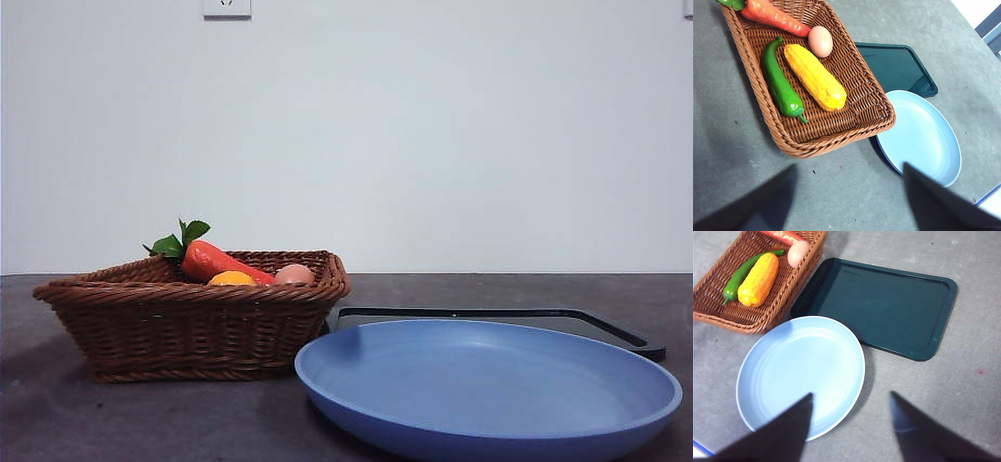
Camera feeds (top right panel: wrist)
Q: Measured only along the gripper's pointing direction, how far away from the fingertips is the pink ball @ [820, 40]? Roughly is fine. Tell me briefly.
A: Approximately 30 cm.
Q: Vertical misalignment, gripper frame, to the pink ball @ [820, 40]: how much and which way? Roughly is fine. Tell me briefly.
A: Go 6 cm up.
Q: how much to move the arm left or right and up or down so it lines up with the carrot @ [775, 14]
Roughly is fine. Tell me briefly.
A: Translate 12 cm to the left and 10 cm up.
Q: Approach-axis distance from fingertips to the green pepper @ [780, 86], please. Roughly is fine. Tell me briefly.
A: 19 cm or so.
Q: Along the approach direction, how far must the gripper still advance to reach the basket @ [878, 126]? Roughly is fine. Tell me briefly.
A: Looks like 19 cm.
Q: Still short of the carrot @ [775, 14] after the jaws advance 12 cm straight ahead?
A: Yes.
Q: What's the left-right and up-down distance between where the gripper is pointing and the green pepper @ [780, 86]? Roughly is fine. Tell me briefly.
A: Correction is 10 cm to the left and 0 cm up.
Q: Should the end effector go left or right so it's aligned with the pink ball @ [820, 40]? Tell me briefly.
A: Left.
